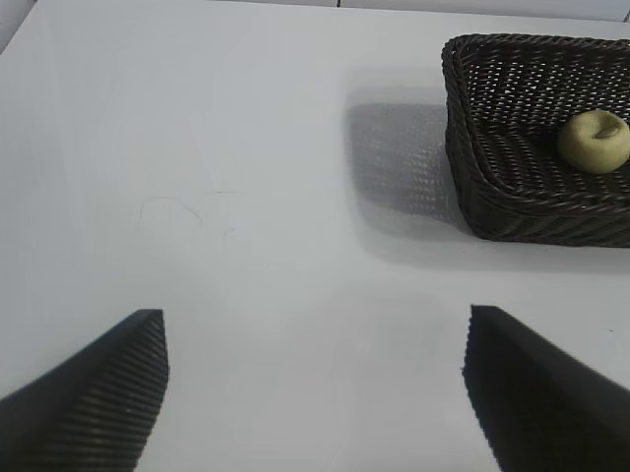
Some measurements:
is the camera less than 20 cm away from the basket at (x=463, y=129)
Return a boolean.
false
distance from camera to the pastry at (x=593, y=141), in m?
0.466 m
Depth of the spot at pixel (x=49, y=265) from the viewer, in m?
0.377 m
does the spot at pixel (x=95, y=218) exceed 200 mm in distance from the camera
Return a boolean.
true
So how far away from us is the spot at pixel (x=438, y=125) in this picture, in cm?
51.0 cm
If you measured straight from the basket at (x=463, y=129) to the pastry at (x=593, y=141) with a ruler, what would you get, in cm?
15.5 cm
